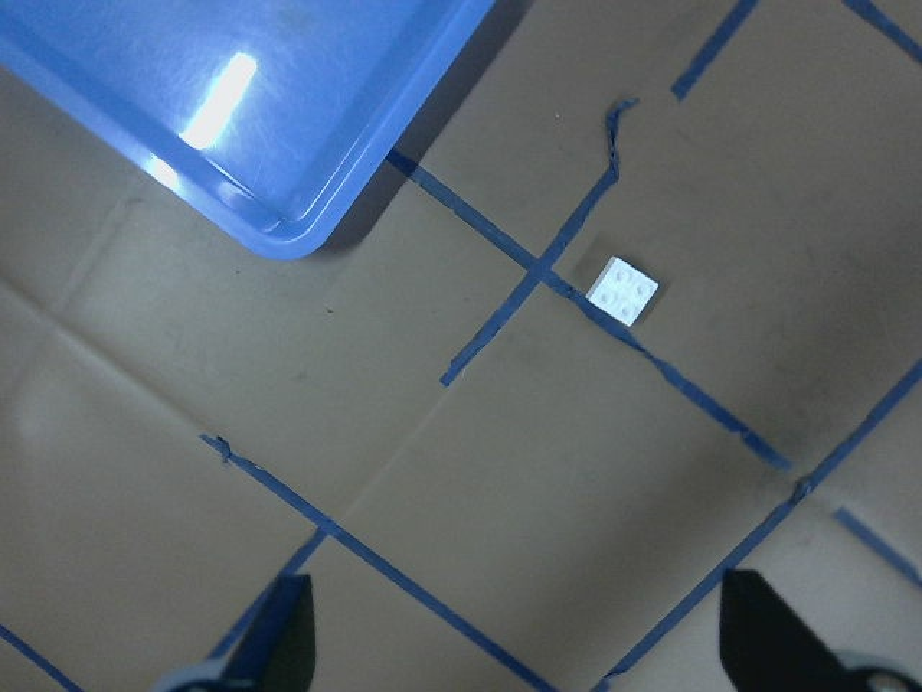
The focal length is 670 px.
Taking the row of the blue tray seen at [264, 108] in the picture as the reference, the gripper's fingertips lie below it.
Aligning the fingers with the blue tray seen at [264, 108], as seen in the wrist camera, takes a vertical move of 180 mm up.
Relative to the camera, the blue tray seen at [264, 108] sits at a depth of 435 mm.
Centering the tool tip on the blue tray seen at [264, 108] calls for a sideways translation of 142 mm left.
